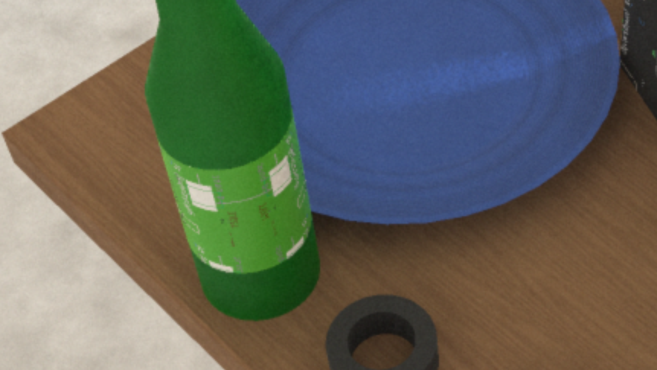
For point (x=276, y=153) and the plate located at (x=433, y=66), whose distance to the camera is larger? plate located at (x=433, y=66)
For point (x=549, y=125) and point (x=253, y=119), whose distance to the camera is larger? point (x=549, y=125)
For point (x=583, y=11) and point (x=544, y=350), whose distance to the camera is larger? point (x=583, y=11)
